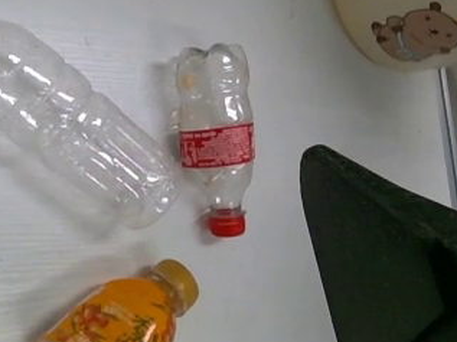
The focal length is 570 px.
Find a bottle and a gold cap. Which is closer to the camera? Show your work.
Bottle: pixel (116, 335), depth ≈ 36.5 cm
Gold cap: pixel (170, 270), depth ≈ 41.6 cm
Comparison: 36.5 < 41.6
Closer: bottle
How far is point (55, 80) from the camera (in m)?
0.400
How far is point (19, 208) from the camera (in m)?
0.397
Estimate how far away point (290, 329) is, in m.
0.513
